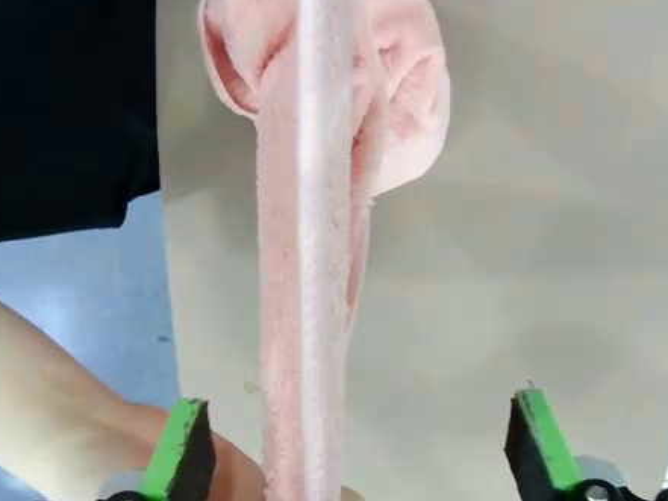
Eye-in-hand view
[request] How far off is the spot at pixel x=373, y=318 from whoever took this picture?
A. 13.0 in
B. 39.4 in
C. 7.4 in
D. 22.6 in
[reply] D
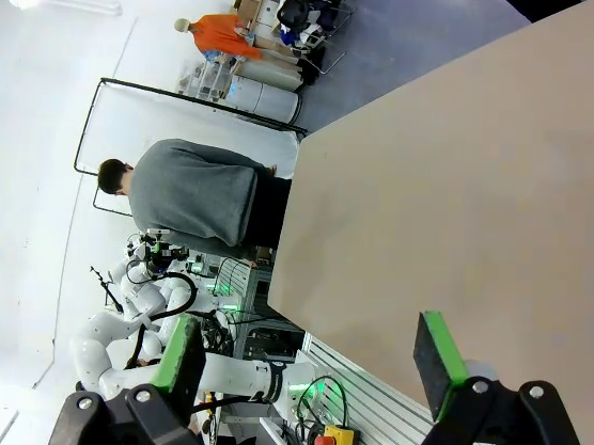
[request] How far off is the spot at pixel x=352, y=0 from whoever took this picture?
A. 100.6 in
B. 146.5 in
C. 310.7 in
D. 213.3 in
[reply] B
